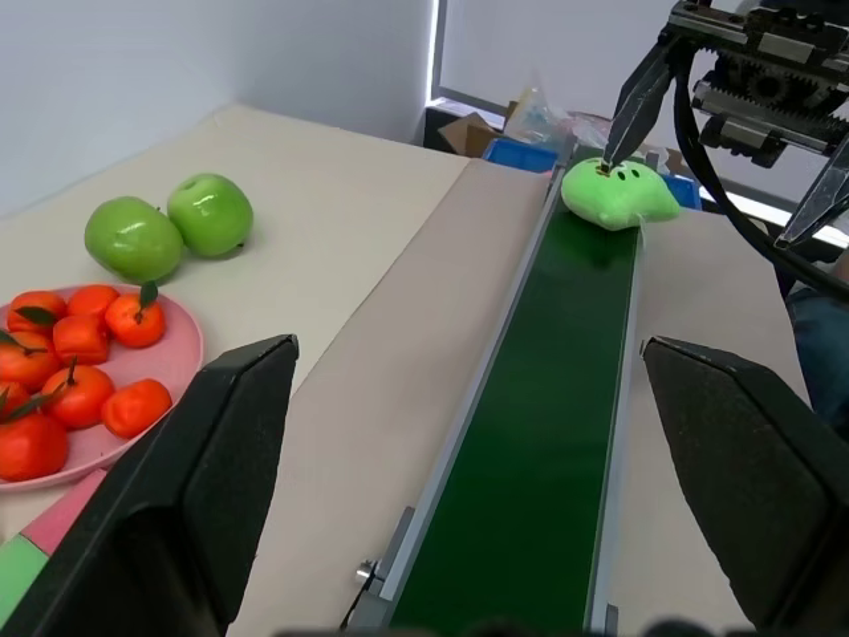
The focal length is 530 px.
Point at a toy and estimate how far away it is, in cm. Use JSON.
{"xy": [616, 193], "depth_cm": 44.7}
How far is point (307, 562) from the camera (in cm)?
29.6
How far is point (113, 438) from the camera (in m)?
0.332
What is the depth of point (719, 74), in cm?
22.1
